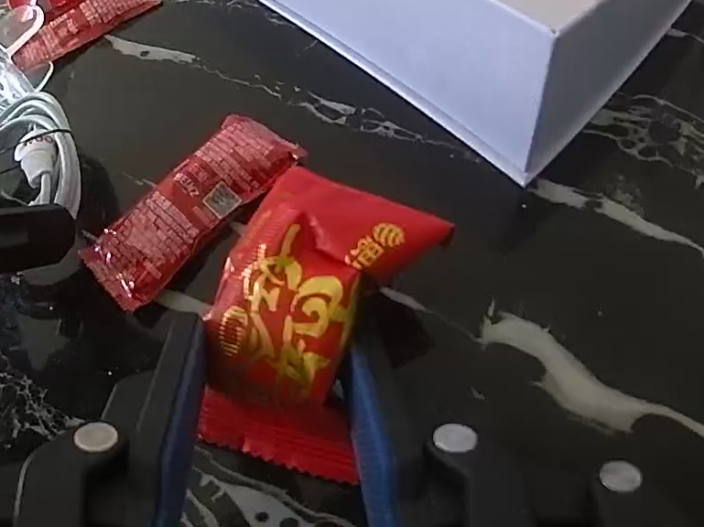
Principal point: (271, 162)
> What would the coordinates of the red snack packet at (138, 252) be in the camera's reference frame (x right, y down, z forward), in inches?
-1.6, 0.9, 6.7
